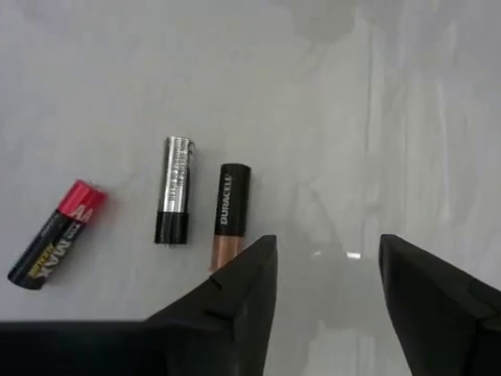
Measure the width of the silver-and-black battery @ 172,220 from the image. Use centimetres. 1.3cm
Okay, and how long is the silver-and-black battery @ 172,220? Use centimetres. 4.8cm
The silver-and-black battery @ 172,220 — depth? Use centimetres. 14.7cm
